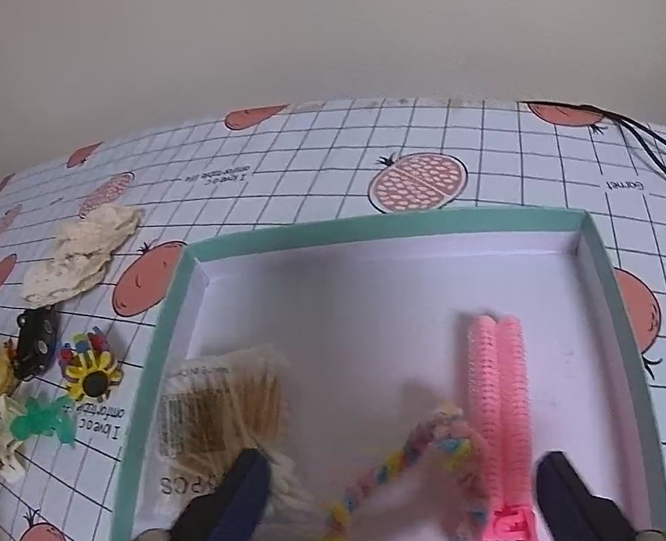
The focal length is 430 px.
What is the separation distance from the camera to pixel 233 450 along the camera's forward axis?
0.157m

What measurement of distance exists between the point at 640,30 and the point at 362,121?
26.8cm

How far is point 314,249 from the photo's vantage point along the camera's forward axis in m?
0.240

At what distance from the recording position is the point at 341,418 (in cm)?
18.4

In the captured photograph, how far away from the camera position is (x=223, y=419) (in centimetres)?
16.4

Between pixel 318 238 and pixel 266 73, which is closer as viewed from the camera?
pixel 318 238

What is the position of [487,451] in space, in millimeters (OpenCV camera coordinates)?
(53, 63, 132)

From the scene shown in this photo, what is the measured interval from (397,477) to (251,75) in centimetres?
40.2

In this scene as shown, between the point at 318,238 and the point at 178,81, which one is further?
the point at 178,81

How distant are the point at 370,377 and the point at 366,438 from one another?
0.099ft

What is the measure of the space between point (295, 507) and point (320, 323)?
0.097 m

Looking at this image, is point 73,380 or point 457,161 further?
point 457,161

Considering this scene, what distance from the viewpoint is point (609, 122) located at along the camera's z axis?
0.940 feet

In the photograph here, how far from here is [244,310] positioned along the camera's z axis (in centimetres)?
24.0

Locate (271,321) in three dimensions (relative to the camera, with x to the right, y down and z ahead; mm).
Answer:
(-34, 27, 230)

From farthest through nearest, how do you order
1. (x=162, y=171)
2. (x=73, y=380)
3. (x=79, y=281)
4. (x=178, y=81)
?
(x=178, y=81), (x=162, y=171), (x=79, y=281), (x=73, y=380)

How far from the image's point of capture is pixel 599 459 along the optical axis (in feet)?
0.458

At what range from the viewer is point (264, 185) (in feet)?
1.056

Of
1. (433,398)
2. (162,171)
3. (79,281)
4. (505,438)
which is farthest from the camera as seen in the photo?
(162,171)

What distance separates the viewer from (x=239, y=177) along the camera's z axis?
13.34 inches

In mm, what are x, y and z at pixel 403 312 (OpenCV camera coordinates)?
(35, 21, 212)

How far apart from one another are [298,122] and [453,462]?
1.068 feet

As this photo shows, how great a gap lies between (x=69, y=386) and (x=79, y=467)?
0.051m
